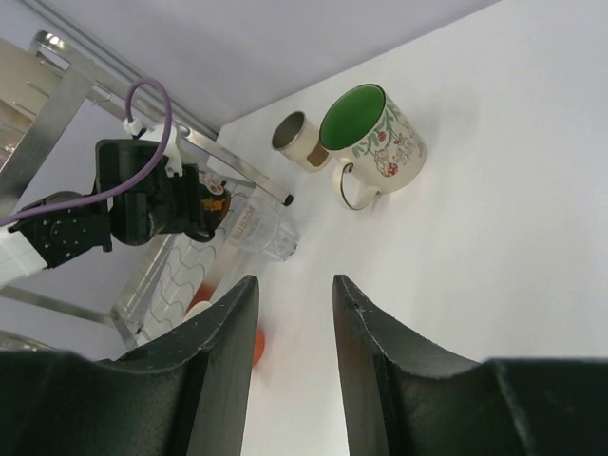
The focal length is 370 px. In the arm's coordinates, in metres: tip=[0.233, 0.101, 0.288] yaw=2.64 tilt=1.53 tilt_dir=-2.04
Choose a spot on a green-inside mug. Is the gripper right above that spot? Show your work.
Green-inside mug: at (376, 139)
Where the gripper would land: (504, 403)
Gap right in the picture: about -0.027 m
Gap up in the picture: about 0.278 m
Picture right, in the arm's axes = (cos(yaw), sin(yaw)) = (cos(2.64), sin(2.64)) = (-0.877, 0.481)
Picture up, in the arm's axes = (-sin(yaw), cos(yaw)) = (-0.481, -0.877)
Move = gap right * picture right + gap up * picture up = -0.027 * (-0.877, 0.481) + 0.278 * (-0.481, -0.877) = (-0.110, -0.257) m
New position = tip + move = (0.233, 0.101) + (-0.110, -0.257) = (0.123, -0.156) m
Distance to move = sqrt((-0.110)^2 + (-0.257)^2) = 0.280 m
Lined up (within 0.02 m)? 0.280 >= 0.02, so no
